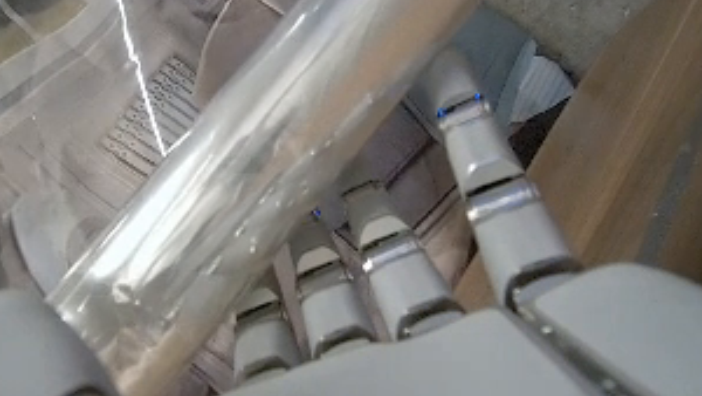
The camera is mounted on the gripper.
Q: Could you figure out which of point (616, 85) and point (649, 219) is farther away?
A: Point (616, 85)
Q: Please give distance of point (649, 219) from point (31, 219).
A: 49.1 centimeters
Q: Point (651, 104) is it farther from camera than point (499, 29)? Yes or no?
A: No
Q: Could you estimate how far point (19, 26) is from the camera?
A: 51.7 centimeters
Q: In this picture, how far from the camera is point (31, 219)?
A: 45.5 centimeters
Q: How far into the scene is point (122, 186), counting from the camera?
A: 50.7 centimeters
Q: How far apart are point (616, 85) and point (499, 29) in real space, point to point?
A: 22.6 centimeters
